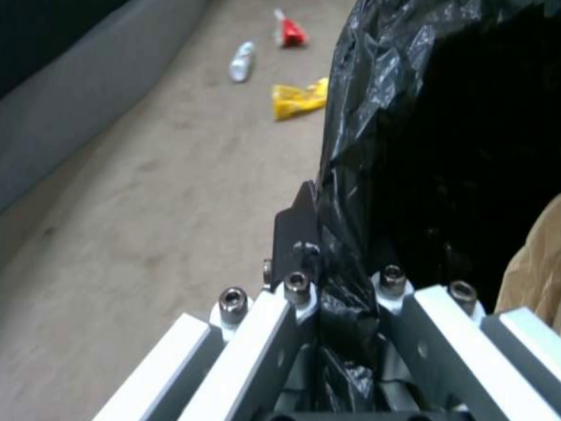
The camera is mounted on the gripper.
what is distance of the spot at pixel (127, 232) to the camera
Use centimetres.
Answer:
60.5
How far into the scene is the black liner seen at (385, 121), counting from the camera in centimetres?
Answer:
10.6
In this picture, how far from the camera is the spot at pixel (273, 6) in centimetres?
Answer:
122.3
